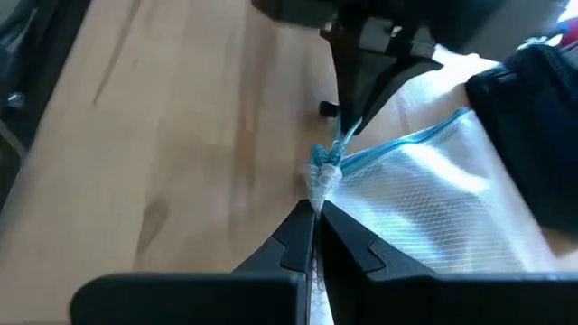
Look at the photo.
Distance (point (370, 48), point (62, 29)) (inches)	7
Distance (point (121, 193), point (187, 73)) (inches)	3
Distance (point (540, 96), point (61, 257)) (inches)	17
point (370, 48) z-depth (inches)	7
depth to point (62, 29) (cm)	16
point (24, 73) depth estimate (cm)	14
